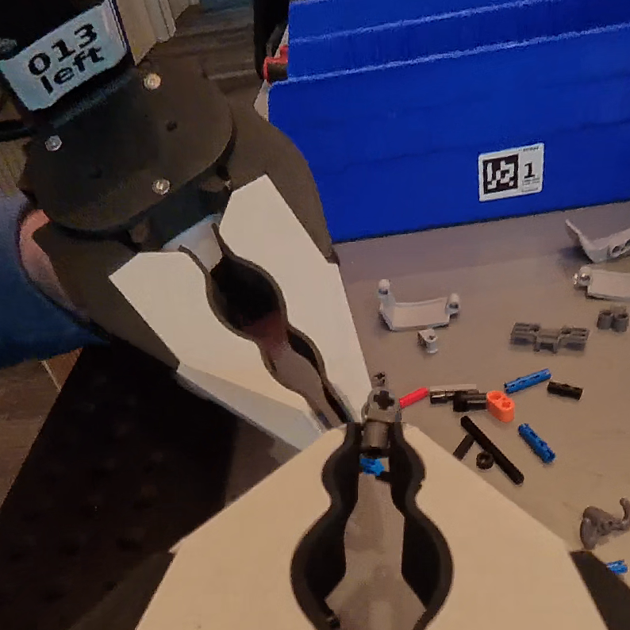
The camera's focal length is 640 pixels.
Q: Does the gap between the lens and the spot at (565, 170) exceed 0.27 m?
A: yes
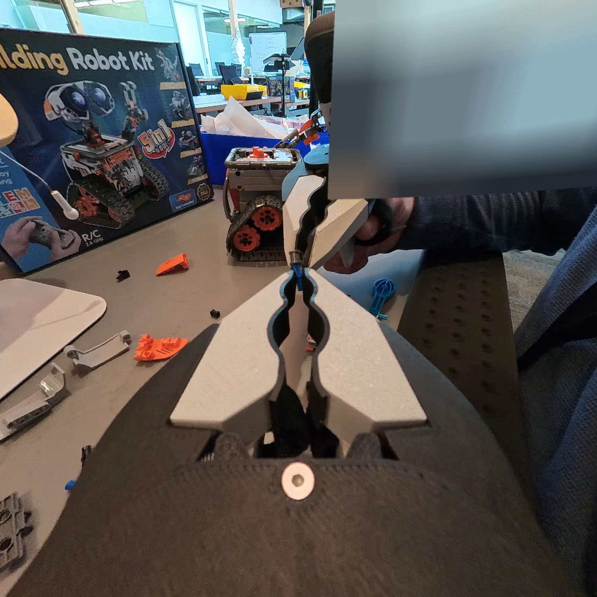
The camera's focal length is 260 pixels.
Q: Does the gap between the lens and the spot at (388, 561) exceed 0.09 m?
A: no
